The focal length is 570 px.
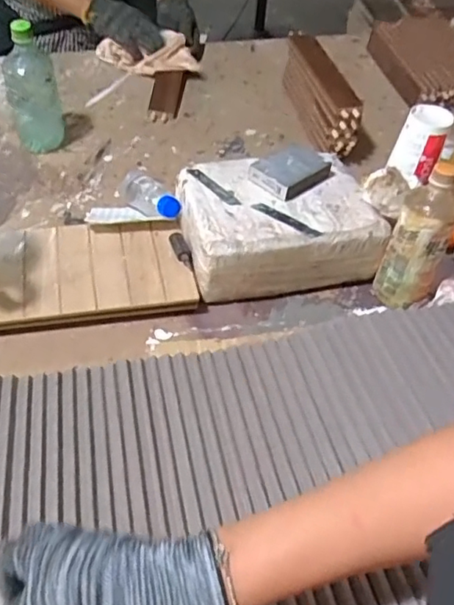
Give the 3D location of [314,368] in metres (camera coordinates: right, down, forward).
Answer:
(0.089, 0.067, 0.582)

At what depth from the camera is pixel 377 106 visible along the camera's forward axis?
1.270m

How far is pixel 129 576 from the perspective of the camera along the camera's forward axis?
0.323 m

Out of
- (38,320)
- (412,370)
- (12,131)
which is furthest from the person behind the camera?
(12,131)

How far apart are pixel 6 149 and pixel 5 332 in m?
0.436

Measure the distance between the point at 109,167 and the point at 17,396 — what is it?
0.567 meters

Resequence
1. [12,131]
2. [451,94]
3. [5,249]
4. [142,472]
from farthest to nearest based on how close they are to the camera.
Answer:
[451,94]
[12,131]
[5,249]
[142,472]

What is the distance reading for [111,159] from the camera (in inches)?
40.22

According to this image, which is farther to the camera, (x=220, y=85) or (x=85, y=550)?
(x=220, y=85)

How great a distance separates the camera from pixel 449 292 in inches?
30.82

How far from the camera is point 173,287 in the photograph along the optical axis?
2.457 ft

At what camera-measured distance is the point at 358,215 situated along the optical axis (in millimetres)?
792

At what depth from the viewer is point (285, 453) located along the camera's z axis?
50.3 centimetres

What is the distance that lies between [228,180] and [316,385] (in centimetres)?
37.3

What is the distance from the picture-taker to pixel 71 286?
0.738m

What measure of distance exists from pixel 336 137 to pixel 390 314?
472mm

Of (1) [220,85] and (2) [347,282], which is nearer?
(2) [347,282]

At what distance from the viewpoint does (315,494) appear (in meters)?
0.357

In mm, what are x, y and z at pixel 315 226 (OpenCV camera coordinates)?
(117, -102, 766)

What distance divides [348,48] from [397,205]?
2.434 feet

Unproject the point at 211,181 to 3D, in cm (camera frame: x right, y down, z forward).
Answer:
(-2.2, -17.2, 81.7)

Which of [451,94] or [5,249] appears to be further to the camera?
[451,94]

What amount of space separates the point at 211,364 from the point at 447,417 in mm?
232
